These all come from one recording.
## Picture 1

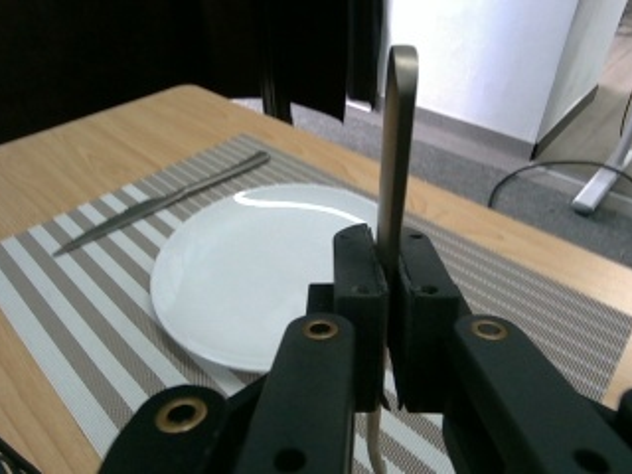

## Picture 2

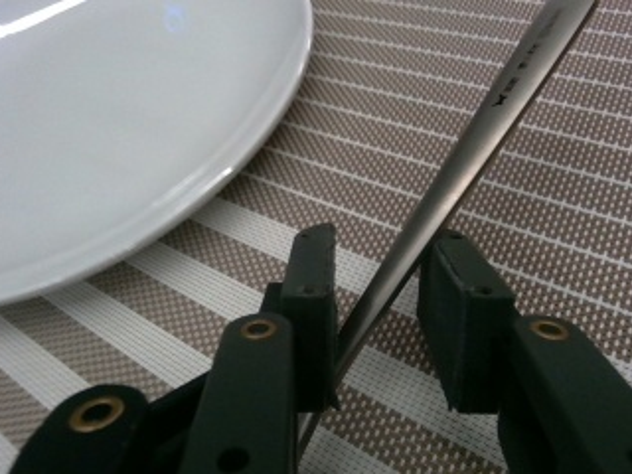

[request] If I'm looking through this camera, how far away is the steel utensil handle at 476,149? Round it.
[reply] approximately 0.08m
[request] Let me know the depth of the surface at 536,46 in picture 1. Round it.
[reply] approximately 1.40m
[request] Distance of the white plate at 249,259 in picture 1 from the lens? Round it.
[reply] approximately 0.36m
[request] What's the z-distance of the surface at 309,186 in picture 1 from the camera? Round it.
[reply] approximately 0.41m
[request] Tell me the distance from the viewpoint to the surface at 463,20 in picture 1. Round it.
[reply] approximately 1.52m
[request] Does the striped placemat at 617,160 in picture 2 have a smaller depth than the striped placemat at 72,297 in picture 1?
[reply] yes
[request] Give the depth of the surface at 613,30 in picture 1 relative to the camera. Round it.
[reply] approximately 1.72m
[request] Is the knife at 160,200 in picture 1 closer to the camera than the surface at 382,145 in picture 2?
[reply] no
